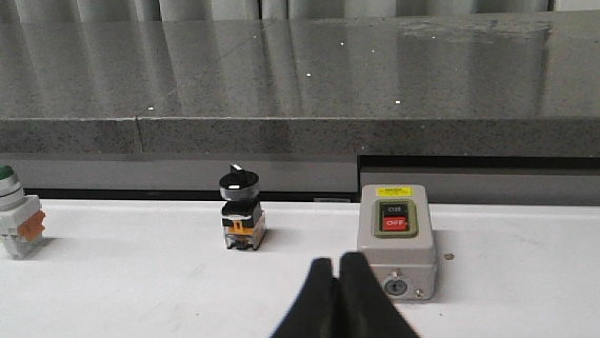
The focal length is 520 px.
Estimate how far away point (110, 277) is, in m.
0.44
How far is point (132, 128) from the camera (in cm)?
52.5
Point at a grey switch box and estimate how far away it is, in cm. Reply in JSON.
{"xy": [396, 244], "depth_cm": 38.0}
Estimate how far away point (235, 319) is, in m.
0.39
